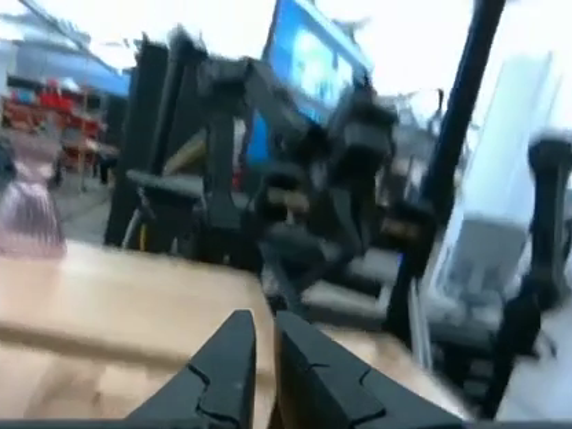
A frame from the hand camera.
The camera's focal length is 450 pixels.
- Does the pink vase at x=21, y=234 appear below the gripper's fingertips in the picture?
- No.
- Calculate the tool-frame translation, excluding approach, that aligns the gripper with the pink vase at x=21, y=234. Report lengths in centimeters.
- It's 17.5 centimeters to the left and 5.3 centimeters down in the gripper's frame.
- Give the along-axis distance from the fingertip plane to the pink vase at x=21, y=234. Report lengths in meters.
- Around 0.242 meters forward.
